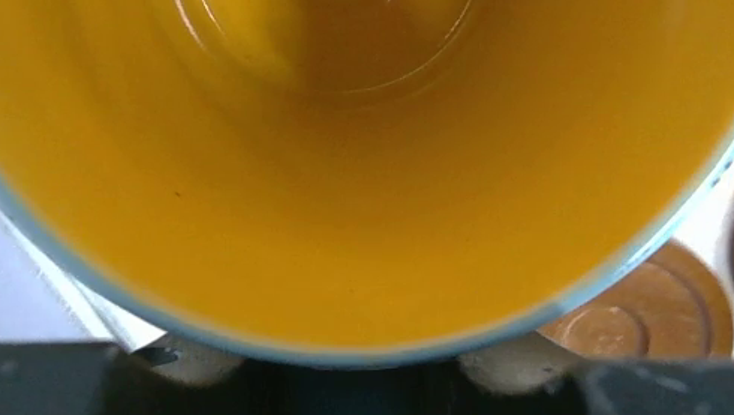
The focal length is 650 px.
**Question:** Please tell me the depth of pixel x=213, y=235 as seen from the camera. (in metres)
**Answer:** 0.082

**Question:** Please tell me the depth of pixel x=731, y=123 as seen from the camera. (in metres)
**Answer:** 0.065

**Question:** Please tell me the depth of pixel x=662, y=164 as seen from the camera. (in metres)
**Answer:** 0.070

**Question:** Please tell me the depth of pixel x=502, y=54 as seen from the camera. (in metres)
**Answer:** 0.128

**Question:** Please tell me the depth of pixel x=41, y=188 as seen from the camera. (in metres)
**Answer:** 0.066

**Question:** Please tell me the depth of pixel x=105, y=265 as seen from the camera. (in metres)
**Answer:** 0.064

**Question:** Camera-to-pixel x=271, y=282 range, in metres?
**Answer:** 0.077

